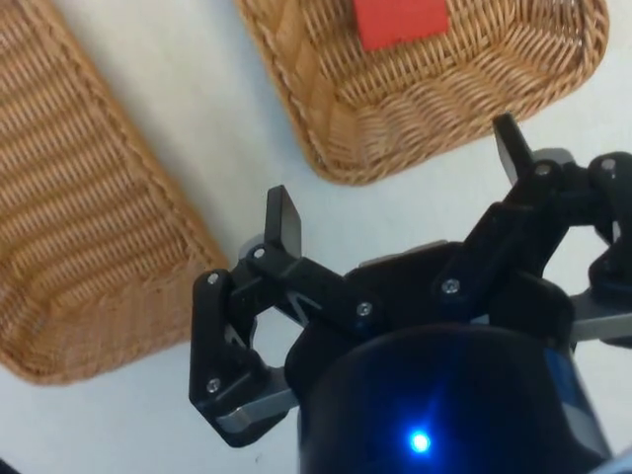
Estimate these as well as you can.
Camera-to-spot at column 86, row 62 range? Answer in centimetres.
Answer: 34.6 cm
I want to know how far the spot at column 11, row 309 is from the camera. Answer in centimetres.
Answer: 47.2 cm
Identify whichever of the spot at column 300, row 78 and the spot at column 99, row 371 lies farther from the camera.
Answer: The spot at column 99, row 371
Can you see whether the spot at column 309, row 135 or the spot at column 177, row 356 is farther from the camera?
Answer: The spot at column 177, row 356
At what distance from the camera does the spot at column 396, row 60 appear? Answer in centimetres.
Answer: 40.0 cm
